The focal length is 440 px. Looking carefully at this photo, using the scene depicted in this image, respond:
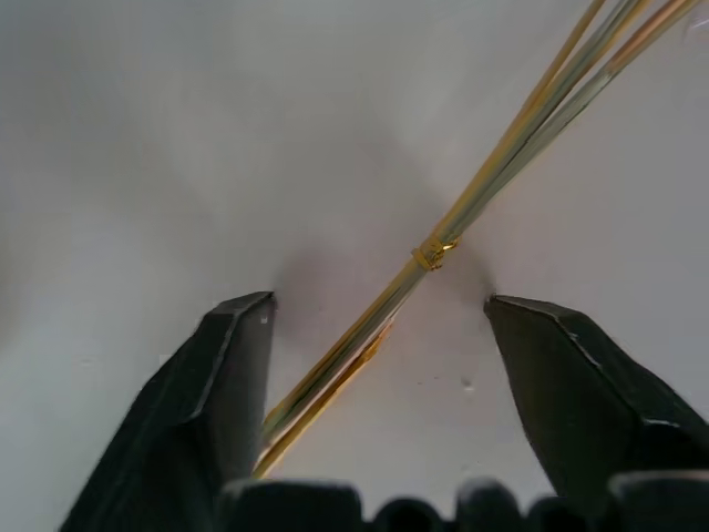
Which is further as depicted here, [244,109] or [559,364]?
[244,109]

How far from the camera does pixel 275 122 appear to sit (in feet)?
0.333

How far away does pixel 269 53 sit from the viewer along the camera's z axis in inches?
3.94

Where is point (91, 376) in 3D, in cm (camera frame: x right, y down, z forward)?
(-6.6, 2.8, 11.0)

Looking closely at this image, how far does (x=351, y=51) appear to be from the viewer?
99 mm

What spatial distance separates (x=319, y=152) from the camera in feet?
0.334

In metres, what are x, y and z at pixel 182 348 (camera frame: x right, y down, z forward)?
(-0.027, 0.013, 0.070)

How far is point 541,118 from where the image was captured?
3.66 inches

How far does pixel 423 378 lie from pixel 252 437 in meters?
0.043

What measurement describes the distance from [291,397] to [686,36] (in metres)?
0.111

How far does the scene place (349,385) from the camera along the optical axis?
103mm

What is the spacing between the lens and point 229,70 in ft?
0.331

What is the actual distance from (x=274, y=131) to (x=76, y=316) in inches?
2.68

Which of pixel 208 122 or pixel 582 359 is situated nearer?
pixel 582 359

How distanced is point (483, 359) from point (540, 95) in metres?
0.060

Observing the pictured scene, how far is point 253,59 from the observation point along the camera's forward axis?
10.0 centimetres

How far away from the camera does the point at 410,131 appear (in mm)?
99

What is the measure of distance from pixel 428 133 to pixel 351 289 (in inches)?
1.56

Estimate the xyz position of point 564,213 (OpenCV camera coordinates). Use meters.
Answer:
(0.048, -0.012, 0.097)

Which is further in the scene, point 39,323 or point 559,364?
point 39,323

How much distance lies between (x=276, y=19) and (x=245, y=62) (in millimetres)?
12
